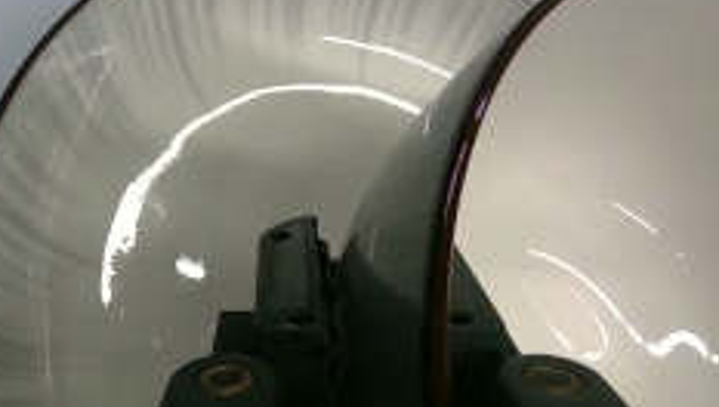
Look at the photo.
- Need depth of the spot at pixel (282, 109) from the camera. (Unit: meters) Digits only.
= 0.161
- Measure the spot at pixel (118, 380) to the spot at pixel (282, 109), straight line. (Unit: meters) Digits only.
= 0.075
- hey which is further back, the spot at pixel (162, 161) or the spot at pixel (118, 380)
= spot at pixel (162, 161)
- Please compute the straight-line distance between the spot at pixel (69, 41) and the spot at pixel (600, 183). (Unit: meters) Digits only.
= 0.126
